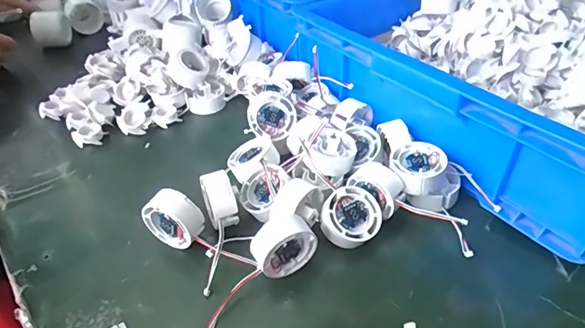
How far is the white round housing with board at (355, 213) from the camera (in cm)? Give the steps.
Edge pixels: (351, 185), (351, 249)
True size: about 6.0 cm
Size in pixels = 249 - 185 = 64 px
Focal length: about 430 px
Distance = focal length * true size / size in pixels = 430 * 6.0 / 64 = 40.3 cm
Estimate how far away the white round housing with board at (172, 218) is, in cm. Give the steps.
Edge pixels: (151, 198), (193, 241)
True size: about 5.6 cm
Size in pixels = sqrt((193 - 151)^2 + (241 - 198)^2) = 60 px
Distance = focal length * true size / size in pixels = 430 * 5.6 / 60 = 40.1 cm
